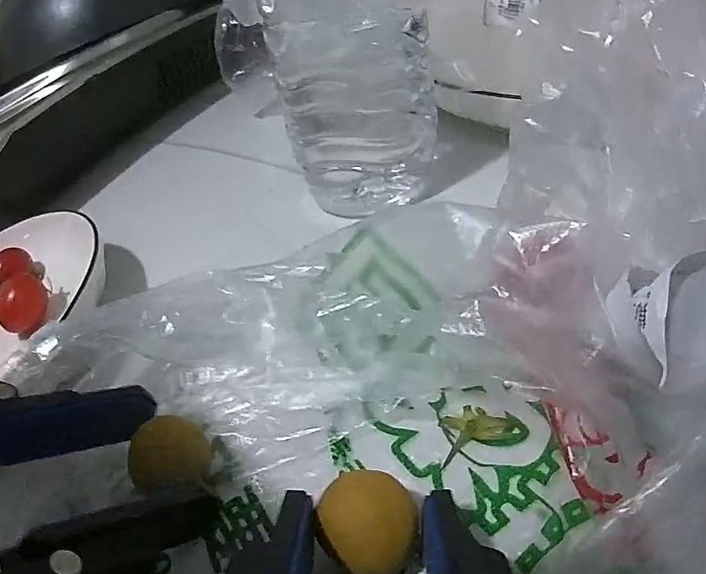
Input: depth of pixel <49, 48>
Use millimetres. Number only.
Output: 357
Input: Depth of the dull fruit near <168, 449> minus depth of the brighter yellow fruit near <368, 526>? Use millimetres. Number only.
Output: 26
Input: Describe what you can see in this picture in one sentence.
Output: Two round yellow-orange objects are at a crinkled plastic bag with green and red printing on a white surface, with a clear bottle behind and a white bowl of red tomato-like fruit at the left.
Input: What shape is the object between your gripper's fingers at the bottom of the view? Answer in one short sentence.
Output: It is round, like a small ball.
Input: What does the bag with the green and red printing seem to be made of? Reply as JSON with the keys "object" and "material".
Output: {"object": "printed bag", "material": "thin plastic"}
